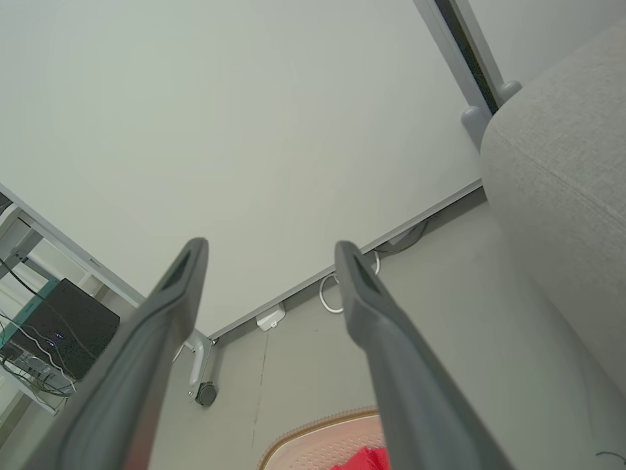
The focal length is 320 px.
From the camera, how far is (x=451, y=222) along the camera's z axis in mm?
838

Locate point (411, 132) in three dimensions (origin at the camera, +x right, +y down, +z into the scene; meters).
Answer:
(0.204, -0.214, 0.695)

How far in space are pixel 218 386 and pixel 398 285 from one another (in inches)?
24.01

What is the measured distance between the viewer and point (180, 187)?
0.727 metres

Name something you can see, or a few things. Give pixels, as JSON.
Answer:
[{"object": "clothing", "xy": [361, 460]}]

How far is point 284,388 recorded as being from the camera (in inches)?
30.60

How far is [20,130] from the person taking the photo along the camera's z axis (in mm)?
627

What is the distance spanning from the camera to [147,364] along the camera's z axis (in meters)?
0.063

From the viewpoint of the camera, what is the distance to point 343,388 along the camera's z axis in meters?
0.682

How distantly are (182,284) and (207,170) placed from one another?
2.231 ft

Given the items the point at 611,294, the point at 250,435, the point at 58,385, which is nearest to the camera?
the point at 611,294

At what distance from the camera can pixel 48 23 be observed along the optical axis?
20.73 inches

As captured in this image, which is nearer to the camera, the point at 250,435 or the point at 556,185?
the point at 556,185

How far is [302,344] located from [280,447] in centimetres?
36.2

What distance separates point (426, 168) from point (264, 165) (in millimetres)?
360

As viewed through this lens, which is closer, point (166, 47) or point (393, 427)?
point (393, 427)

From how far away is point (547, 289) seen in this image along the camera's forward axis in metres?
0.407

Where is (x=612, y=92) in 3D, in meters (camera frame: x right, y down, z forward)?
(0.263, -0.125, 0.296)
